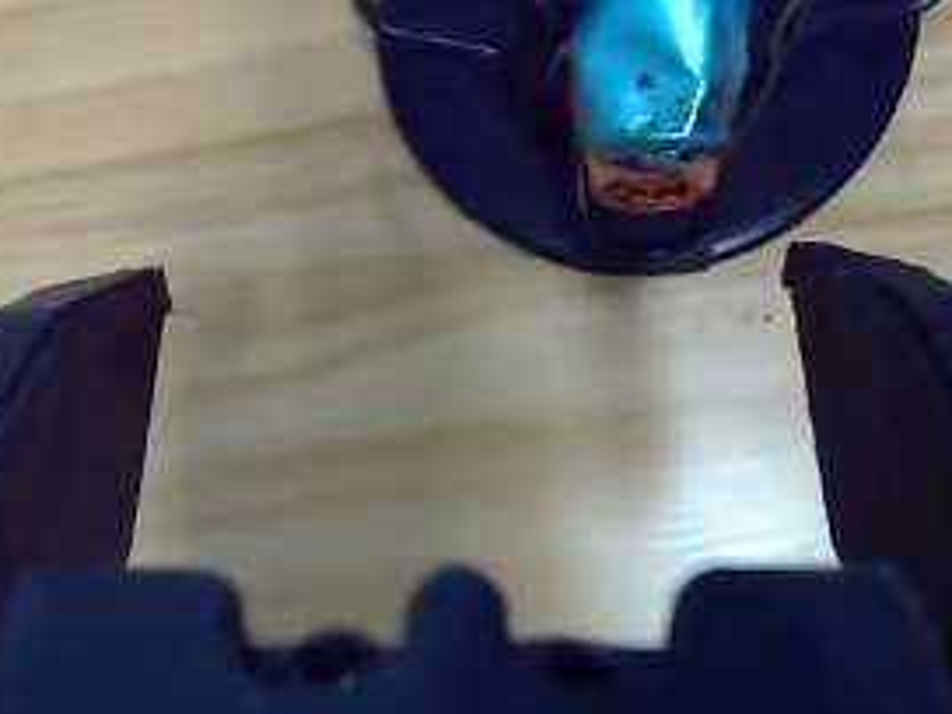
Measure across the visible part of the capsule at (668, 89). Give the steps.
Real span ~ 2.5 cm
Endpoints: (572, 89), (743, 89)
Span in the image = 743 - 572 = 171 px
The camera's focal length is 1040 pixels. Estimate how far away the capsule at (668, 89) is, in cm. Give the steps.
Depth = focal length * real span / span in the image = 1040 * 2.5 / 171 = 15.2 cm
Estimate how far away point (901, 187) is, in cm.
21.2
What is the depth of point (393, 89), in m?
0.218
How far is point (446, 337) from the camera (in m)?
0.220
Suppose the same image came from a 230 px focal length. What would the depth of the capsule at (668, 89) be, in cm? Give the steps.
Depth = focal length * real span / span in the image = 230 * 2.5 / 171 = 3.4 cm
